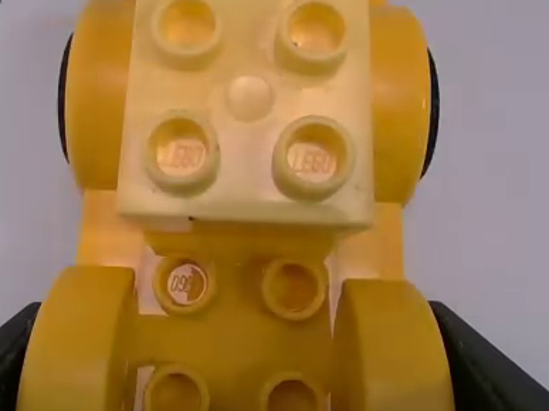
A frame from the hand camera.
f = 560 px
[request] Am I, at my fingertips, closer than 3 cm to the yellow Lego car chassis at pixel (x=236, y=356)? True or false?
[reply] true
